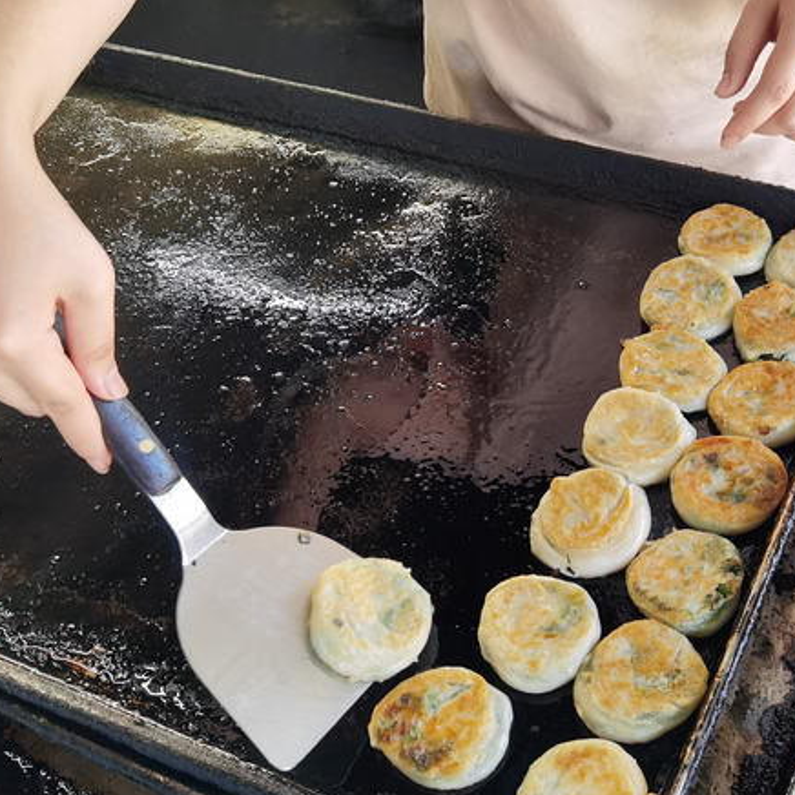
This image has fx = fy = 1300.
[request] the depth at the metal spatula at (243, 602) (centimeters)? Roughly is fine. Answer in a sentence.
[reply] Looking through the camera, the metal spatula at (243, 602) is about 68 cm away.
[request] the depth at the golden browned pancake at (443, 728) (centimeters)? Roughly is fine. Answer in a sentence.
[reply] Looking through the camera, the golden browned pancake at (443, 728) is about 61 cm away.
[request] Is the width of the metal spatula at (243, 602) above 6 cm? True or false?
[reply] true
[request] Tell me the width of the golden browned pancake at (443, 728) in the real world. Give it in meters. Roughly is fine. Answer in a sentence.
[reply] The real width of the golden browned pancake at (443, 728) is roughly 0.07 m.
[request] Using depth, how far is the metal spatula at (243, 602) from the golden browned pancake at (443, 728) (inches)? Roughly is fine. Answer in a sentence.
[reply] The metal spatula at (243, 602) and the golden browned pancake at (443, 728) are 5 in apart.
